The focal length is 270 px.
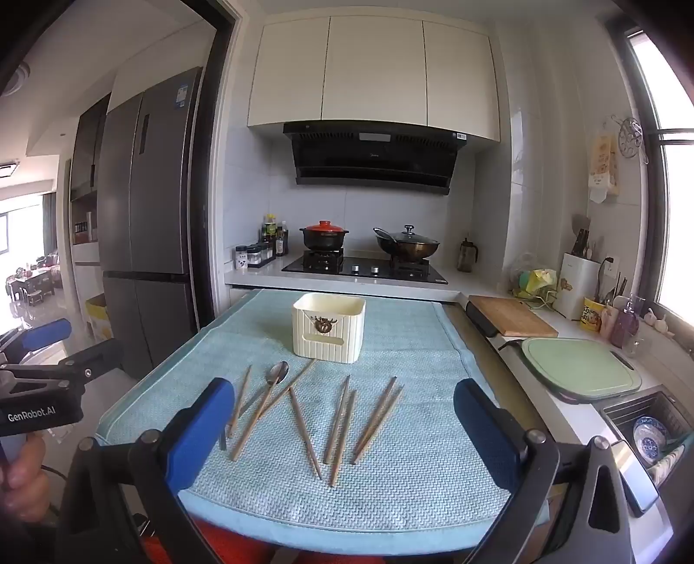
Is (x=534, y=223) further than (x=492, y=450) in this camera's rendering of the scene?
Yes

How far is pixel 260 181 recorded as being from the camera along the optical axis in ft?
4.51

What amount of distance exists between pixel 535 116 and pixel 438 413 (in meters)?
1.35

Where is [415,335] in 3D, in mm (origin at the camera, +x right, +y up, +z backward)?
(220, -106, -780)

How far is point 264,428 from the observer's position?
0.40 m

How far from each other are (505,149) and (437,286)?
2.470 feet

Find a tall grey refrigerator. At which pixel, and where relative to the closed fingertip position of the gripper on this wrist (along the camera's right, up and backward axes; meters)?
[145,226], offset (-0.987, 0.406, -0.900)

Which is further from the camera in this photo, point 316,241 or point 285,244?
point 285,244

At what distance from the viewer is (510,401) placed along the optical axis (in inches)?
18.39

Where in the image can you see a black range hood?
[374,157]

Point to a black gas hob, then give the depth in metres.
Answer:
[365, 268], 1.297 metres

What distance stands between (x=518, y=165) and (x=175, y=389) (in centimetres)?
145.1

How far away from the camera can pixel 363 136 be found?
113.7 cm

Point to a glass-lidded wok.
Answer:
[407,244]

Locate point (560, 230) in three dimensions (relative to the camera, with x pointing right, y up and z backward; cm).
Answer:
(90.1, 29.0, -80.1)

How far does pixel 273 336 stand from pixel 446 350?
1.574 feet

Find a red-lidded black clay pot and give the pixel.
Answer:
[323,237]

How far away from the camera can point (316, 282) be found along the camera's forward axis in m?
1.08

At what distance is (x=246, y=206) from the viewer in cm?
125.2

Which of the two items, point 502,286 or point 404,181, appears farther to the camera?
point 404,181

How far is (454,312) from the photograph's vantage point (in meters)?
0.96

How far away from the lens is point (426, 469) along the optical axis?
0.33 meters
